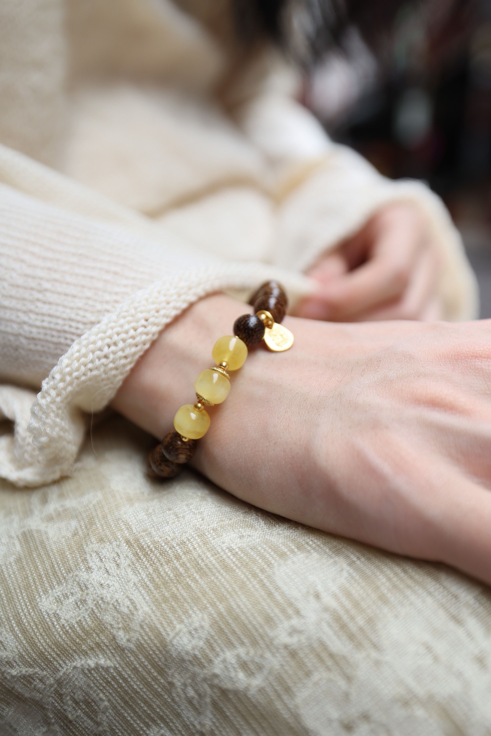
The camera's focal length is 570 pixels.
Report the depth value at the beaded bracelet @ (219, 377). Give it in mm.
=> 151
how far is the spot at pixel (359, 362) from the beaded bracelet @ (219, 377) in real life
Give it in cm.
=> 3.7
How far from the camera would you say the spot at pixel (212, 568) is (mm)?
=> 133
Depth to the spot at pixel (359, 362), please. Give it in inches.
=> 5.9
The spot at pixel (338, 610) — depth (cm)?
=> 12.2
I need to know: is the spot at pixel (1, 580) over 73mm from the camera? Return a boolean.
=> true
